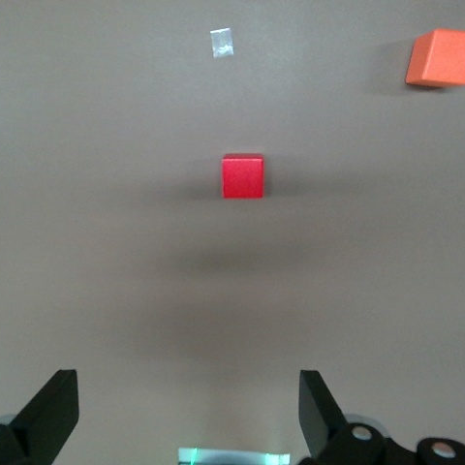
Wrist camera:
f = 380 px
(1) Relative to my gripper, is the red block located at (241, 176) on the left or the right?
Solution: right
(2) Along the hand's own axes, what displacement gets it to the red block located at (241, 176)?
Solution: right by 0.044 m, up by 0.109 m and forward by 0.300 m
